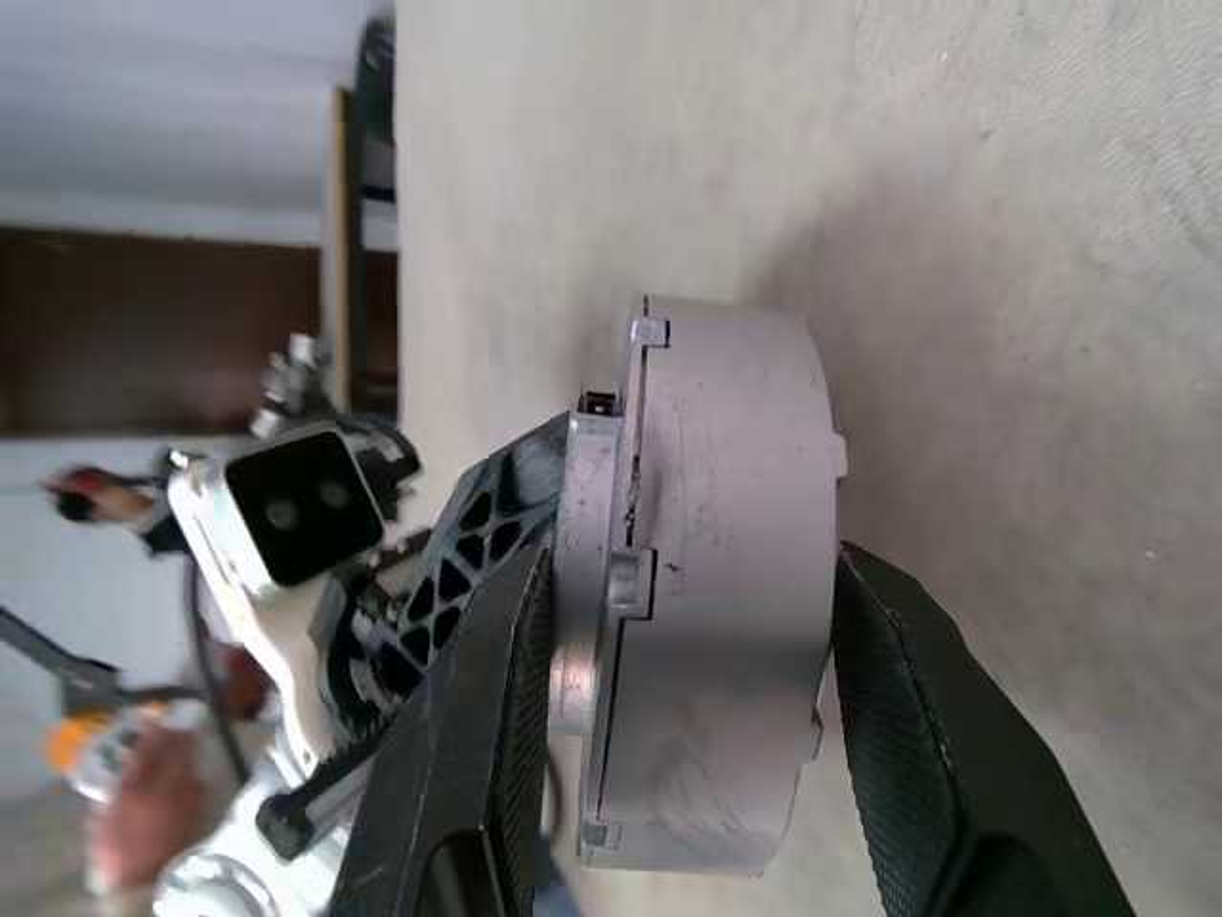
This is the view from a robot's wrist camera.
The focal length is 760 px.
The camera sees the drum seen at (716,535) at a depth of 9 cm.
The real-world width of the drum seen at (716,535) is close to 3 cm.
